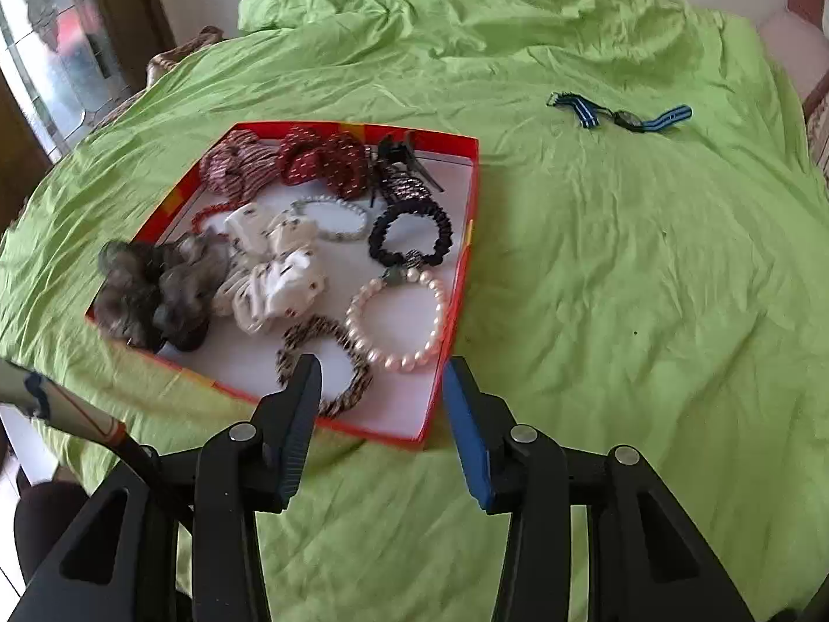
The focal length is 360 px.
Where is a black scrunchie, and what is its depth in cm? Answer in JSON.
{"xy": [424, 207], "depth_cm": 24.8}
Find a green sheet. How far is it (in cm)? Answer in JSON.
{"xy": [656, 296], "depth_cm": 21.5}
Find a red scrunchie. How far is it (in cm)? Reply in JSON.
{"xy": [336, 159], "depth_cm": 28.2}
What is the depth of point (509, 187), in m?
0.295
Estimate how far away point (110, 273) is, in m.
0.194
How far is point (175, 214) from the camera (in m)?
0.299
